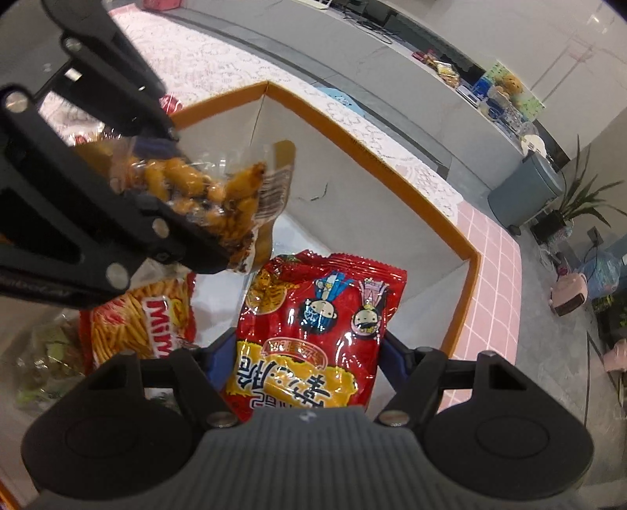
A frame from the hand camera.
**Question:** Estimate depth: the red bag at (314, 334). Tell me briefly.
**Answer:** The red bag at (314, 334) appears at a camera distance of 5.1 in.

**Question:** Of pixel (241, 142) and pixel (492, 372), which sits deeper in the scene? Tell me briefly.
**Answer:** Between pixel (241, 142) and pixel (492, 372), the object deeper in the scene is pixel (241, 142).

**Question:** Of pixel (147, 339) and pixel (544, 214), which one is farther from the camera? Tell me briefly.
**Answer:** Ranking pixel (544, 214) and pixel (147, 339) by depth, the farther comes out as pixel (544, 214).

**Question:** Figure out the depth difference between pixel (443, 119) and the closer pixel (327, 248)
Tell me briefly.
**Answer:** From the camera, pixel (443, 119) is more distant than pixel (327, 248) by 39.2 in.

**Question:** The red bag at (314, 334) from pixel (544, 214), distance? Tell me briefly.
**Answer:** Straight-line distance, the red bag at (314, 334) to pixel (544, 214): 75.0 in.

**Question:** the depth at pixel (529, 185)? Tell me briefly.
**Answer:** From the viewpoint of this photo, pixel (529, 185) is 42.2 in away.

